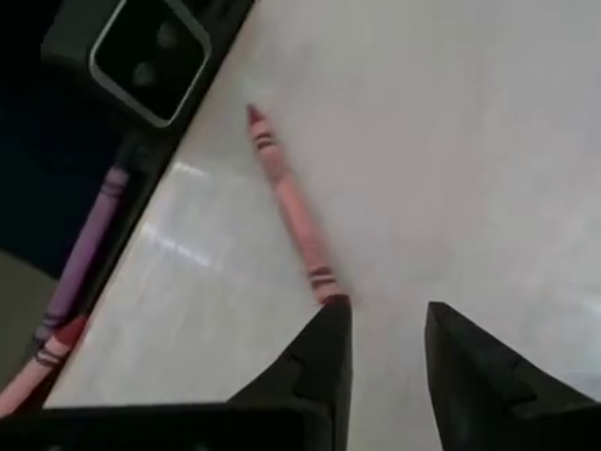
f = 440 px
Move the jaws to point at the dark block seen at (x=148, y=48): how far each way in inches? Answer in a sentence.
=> I'd say 3.4 in left and 2.7 in up.
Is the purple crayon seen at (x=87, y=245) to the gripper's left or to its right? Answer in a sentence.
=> Pretty sure it's left.
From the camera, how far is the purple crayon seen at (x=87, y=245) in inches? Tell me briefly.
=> Around 7.5 in.
